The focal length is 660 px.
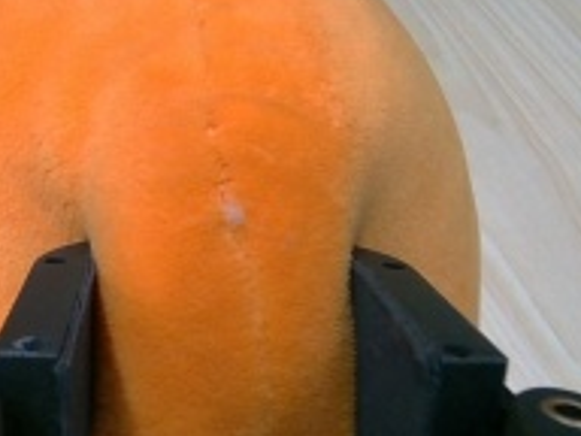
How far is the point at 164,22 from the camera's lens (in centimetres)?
9.3

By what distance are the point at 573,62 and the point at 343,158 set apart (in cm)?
21.7

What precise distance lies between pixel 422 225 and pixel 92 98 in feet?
0.170

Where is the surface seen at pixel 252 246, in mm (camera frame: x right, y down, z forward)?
(-5, 4, 81)

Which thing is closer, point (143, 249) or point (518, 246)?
point (143, 249)

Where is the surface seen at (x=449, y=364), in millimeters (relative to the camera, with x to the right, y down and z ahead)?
(15, 15, 69)

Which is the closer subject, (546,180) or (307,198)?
(307,198)

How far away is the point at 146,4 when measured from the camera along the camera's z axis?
0.095 meters

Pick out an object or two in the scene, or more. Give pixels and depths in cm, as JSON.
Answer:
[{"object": "orange plush", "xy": [192, 158], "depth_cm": 8.2}]

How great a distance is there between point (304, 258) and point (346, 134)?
0.018 m

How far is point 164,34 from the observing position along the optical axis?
9.2 cm

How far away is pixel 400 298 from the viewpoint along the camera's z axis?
0.082 metres

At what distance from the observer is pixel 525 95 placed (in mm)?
261

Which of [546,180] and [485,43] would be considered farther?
[485,43]

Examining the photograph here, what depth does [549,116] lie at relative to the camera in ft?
0.838

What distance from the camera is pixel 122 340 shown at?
3.13 inches

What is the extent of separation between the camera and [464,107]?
253mm

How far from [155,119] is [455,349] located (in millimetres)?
45
